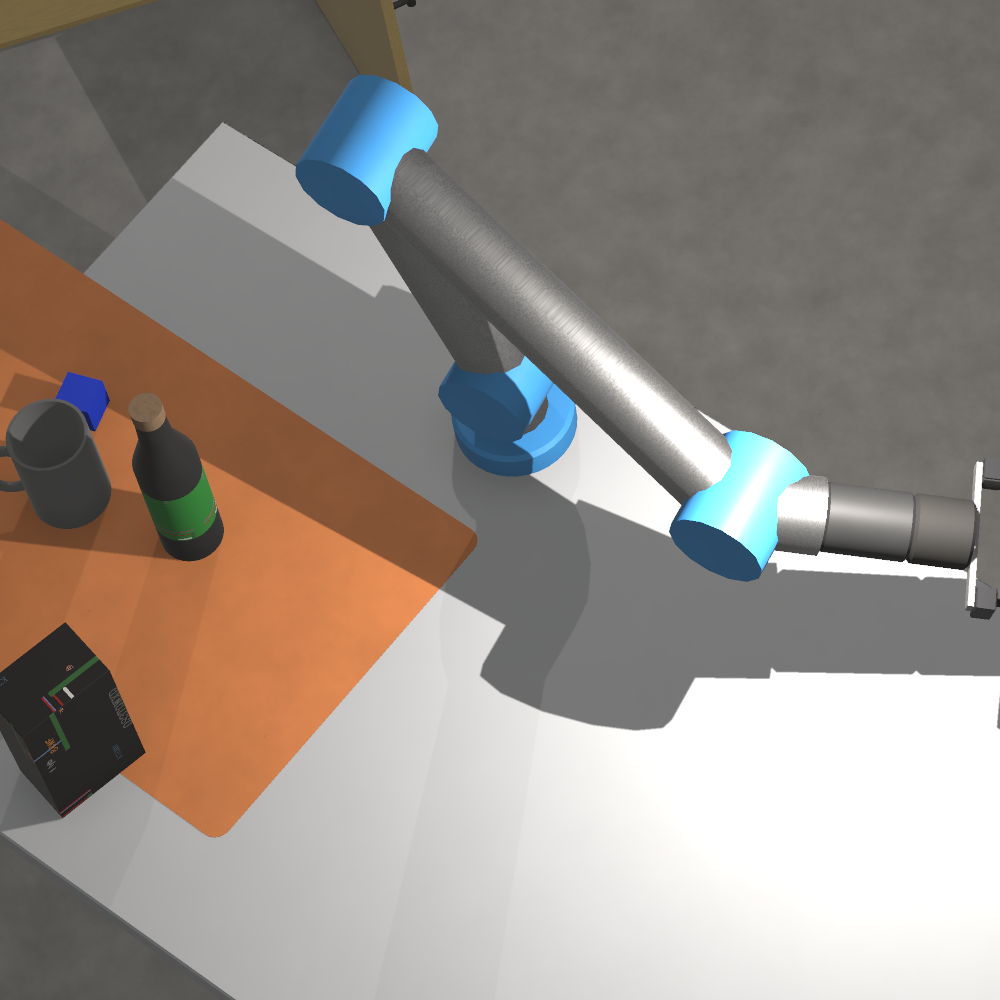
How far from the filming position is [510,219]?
4.790m

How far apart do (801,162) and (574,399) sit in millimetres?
1486

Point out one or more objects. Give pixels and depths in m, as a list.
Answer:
- cube (85, 397): 3.723 m
- bottle (173, 483): 3.543 m

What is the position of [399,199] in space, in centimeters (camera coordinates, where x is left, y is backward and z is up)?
(8.5, -335.0, 25.4)

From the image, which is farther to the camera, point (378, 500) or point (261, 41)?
point (261, 41)

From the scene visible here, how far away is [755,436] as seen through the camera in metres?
3.352

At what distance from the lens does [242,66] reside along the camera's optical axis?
494.6 centimetres

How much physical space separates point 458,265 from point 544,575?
38.4 cm

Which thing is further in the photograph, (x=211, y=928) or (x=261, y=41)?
(x=261, y=41)

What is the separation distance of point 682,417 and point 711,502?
0.078 meters

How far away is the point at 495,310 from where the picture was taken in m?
3.354

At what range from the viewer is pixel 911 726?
3.502 meters

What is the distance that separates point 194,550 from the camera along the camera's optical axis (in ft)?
11.970

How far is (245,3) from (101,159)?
0.283 m

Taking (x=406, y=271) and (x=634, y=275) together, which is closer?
(x=406, y=271)

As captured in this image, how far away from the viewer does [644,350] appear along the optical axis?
467.8 centimetres

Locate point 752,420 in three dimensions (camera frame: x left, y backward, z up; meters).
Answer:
(-0.294, -4.616, 0.093)

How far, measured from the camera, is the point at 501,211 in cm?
479.7
